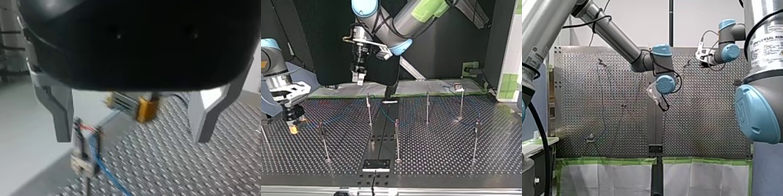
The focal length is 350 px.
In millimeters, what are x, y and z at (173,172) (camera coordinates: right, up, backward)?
(68, -117, -546)

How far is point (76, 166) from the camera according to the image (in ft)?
1.226

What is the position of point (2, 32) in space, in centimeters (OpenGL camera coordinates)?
(-80.0, 41.2, -214.6)

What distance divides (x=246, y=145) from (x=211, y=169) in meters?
0.103

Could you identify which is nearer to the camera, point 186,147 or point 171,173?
point 171,173

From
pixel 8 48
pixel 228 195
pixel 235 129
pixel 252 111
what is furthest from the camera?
pixel 8 48

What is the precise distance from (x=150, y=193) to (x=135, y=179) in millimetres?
34

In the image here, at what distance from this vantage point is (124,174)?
0.535 metres

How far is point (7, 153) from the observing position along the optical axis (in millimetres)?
1688

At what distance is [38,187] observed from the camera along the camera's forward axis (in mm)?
500

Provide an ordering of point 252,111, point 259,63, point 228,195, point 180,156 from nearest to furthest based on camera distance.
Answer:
point 228,195 < point 180,156 < point 252,111 < point 259,63

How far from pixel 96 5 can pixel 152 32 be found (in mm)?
16

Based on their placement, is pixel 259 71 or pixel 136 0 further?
pixel 259 71

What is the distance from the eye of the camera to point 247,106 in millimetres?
744

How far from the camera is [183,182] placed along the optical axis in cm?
52.7

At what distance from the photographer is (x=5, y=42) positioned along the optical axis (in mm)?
2208

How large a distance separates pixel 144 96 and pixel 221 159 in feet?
0.830

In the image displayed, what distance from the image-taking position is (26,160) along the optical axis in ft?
5.426

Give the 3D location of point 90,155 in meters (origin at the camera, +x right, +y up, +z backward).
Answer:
(-0.042, -0.061, -0.363)

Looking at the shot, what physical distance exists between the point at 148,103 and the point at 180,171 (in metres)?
0.197

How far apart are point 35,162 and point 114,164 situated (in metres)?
1.186

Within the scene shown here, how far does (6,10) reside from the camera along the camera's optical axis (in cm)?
211.3

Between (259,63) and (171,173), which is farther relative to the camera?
(259,63)
